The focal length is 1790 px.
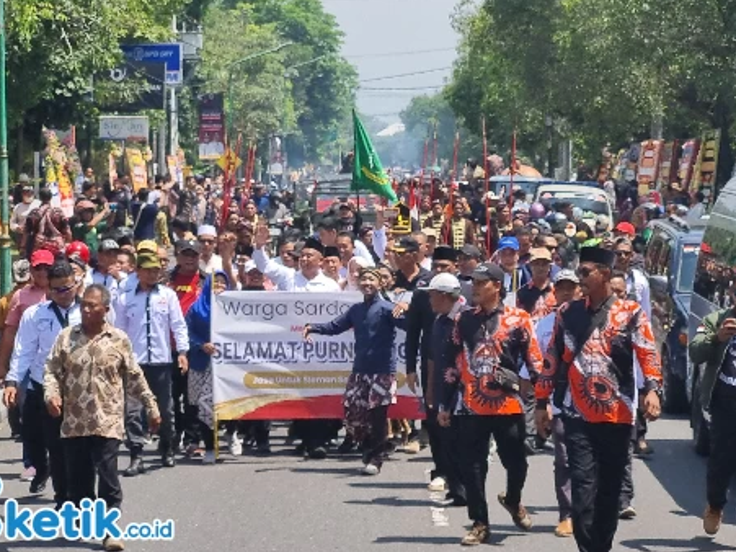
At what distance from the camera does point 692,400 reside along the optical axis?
14738 millimetres

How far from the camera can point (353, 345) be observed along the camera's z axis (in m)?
14.9

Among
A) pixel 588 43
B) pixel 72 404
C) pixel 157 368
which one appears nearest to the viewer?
pixel 72 404

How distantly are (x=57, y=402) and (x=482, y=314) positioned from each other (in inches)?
98.7

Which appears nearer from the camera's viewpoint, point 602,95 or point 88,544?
point 88,544

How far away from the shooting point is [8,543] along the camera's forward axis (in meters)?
10.7

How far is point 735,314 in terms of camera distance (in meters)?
10.7

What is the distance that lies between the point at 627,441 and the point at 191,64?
64.9 m

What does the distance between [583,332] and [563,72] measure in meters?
45.9

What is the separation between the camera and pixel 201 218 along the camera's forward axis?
3812 centimetres

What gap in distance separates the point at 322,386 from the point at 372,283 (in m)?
1.46

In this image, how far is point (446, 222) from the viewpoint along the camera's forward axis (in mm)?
24320

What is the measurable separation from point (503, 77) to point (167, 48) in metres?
23.1

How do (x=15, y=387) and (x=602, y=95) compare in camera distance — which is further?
(x=602, y=95)

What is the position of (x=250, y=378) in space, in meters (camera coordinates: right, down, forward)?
(-0.96, 0.83, 14.63)

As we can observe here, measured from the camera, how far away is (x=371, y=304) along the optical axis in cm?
1365

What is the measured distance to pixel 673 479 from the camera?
13.5 metres

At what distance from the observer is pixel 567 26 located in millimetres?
57854

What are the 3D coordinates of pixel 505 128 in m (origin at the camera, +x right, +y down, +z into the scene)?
(5.72, -6.16, 74.64)

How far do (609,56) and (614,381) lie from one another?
37.0 m

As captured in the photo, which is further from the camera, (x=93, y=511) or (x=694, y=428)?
(x=694, y=428)

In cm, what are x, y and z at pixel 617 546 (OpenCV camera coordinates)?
(150, 162, 1072)

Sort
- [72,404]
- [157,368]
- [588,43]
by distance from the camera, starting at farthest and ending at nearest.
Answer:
1. [588,43]
2. [157,368]
3. [72,404]
